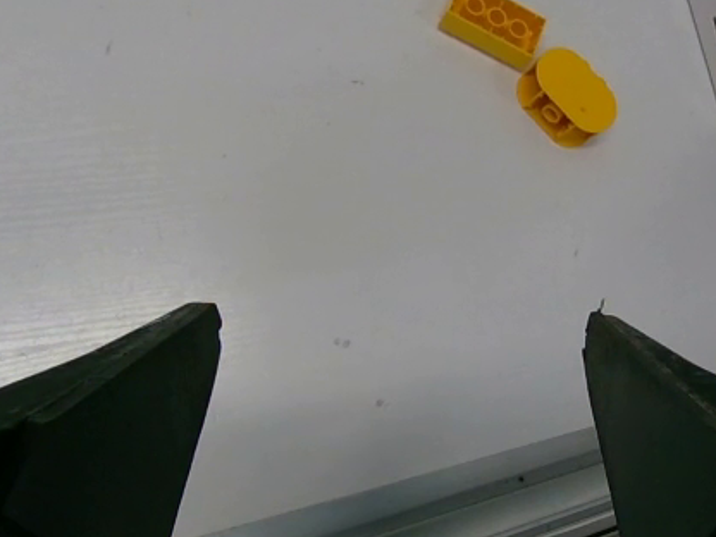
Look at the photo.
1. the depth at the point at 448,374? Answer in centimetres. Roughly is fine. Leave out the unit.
40
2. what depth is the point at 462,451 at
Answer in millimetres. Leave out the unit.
393
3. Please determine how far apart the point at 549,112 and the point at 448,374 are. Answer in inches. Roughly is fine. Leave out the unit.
7
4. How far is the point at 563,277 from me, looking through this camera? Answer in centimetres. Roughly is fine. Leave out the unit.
42
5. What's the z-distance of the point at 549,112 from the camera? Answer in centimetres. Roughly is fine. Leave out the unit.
43
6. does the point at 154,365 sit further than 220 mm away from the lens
no
